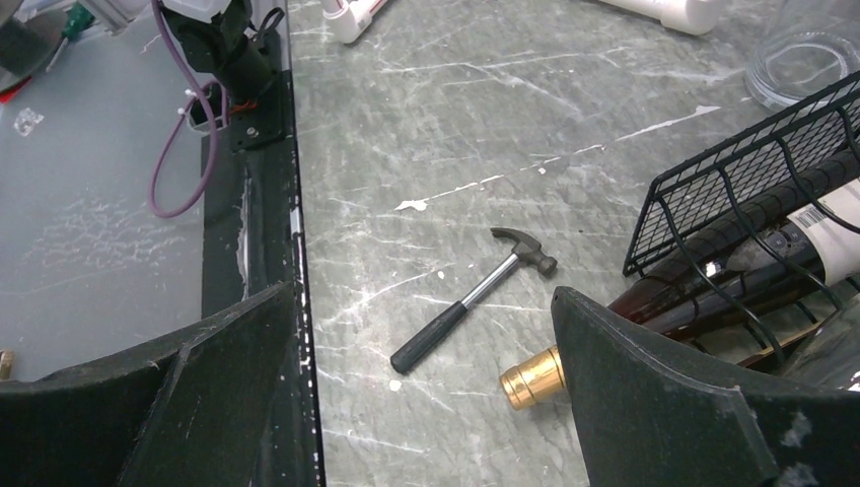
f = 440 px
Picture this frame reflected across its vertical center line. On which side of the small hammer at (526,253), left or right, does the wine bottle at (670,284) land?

Left

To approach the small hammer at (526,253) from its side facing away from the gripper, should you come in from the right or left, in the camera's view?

Right

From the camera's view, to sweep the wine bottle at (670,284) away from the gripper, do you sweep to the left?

No

